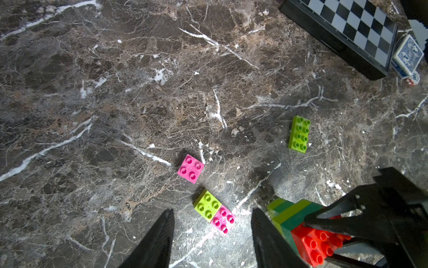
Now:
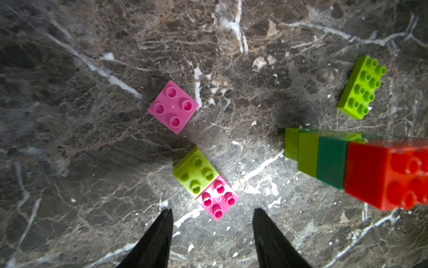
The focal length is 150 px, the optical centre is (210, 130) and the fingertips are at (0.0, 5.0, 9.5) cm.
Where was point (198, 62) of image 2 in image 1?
[200, 138]
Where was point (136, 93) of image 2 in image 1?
[167, 163]
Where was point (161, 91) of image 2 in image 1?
[183, 161]
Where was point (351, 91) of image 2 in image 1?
[293, 137]
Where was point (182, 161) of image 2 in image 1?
[198, 199]
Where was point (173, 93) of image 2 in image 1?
[190, 161]
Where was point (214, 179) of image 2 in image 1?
[219, 207]
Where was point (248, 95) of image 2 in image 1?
[231, 151]
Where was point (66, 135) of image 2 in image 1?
[130, 195]
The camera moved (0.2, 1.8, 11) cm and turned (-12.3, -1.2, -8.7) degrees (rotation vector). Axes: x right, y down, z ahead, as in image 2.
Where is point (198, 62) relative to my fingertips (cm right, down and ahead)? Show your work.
Same point in image 1: (200, 138)
Lens distortion: small, but non-square pixels can throw off triangulation
Depth by eye ≈ 14.7 cm
Right of the camera ≈ -1.2 cm
Down from the camera ≈ -6.2 cm
From the fingertips = (right, down, depth) - fingertips = (-1.2, -6.2, 14.7) - (0.0, 5.0, 9.5) = (-1.2, -11.2, 5.2) cm
If I closed now, would that point be between the fingertips? no
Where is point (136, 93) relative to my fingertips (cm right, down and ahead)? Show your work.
Same point in image 1: (167, 163)
Lens distortion: small
Without the rotation = (167, 163) rotated by (12.3, 1.2, 8.7) degrees = (169, 124)
Parallax in x = 169 - 136 = 33 px
Pixels from centre = 169 - 210 = -41 px
Depth = (focal length · move right - pixels from centre · move ahead) / parallax = (150 · 0.2 - (-41) · 11) / 33 = (30 - (-451)) / 33 = 481 / 33 = 14.6 cm
Right of the camera ≈ -7.2 cm
Down from the camera ≈ -3.3 cm
From the fingertips = (right, down, depth) - fingertips = (-7.2, -3.3, 14.6) - (0.0, 5.0, 9.5) = (-7.2, -8.3, 5.1) cm
If I closed now, would that point be between the fingertips? no
